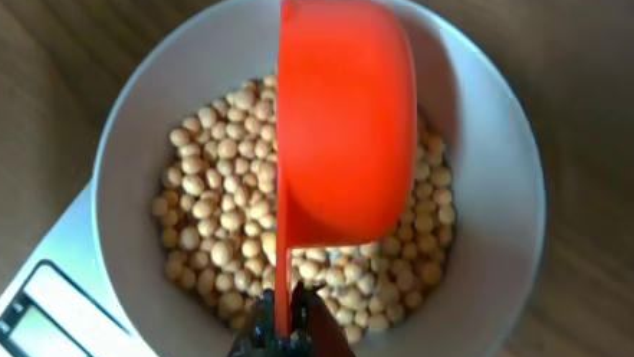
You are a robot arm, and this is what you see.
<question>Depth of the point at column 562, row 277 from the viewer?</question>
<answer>0.204 m</answer>
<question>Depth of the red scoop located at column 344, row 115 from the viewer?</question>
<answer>0.093 m</answer>
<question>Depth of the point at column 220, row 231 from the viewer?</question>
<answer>0.155 m</answer>
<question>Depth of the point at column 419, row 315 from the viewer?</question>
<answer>0.151 m</answer>
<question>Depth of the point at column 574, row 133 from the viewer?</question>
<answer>0.214 m</answer>
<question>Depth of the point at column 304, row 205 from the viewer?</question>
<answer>0.096 m</answer>
